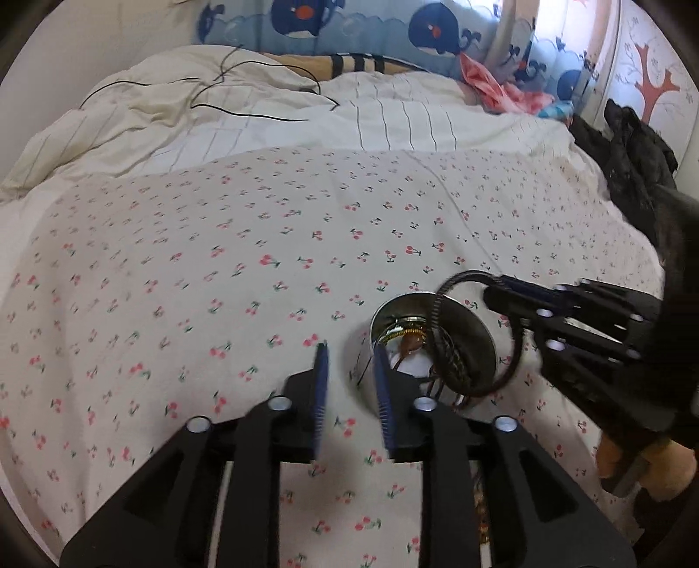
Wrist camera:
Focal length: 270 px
The image puts the round steel tin at (475, 331) at a depth of eight inches.
From the viewpoint of this photo, the surface at (171, 107) is sixteen inches away.
Between the surface at (426, 76) and the surface at (135, 208), the one closer to the camera is the surface at (135, 208).
Measured from the camera, the surface at (331, 466) is six inches away.
Looking at the surface at (520, 327) and the surface at (181, 219), the one further back is the surface at (181, 219).
The image puts the surface at (257, 299) at a depth of nine inches.
In the real scene, the surface at (135, 208) and the round steel tin at (475, 331) are separated by eighteen inches, point to point.
